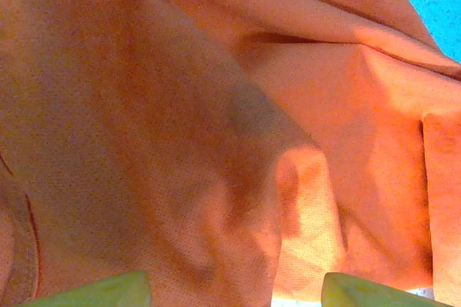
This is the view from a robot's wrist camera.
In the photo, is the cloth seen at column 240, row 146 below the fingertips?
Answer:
No.
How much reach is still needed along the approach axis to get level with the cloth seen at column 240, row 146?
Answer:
Looks like 69 millimeters.
